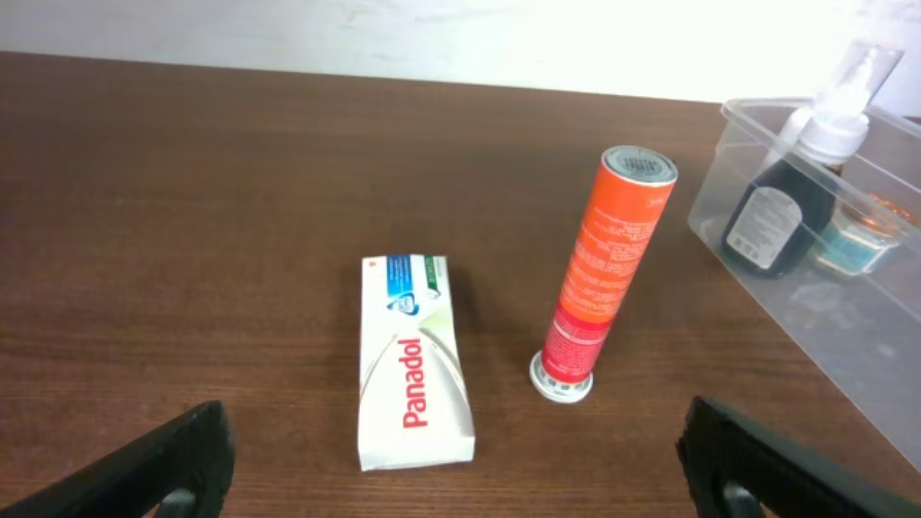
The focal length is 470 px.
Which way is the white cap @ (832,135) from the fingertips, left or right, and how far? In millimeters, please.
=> 223 to the right
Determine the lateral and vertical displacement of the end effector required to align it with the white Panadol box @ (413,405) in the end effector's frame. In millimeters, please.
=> 21 to the left and 79 down
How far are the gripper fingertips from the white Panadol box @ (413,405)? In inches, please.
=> 4.8
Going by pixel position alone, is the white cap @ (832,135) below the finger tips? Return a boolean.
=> False
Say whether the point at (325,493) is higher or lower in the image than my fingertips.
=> Lower
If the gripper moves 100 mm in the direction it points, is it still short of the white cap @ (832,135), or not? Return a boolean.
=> True
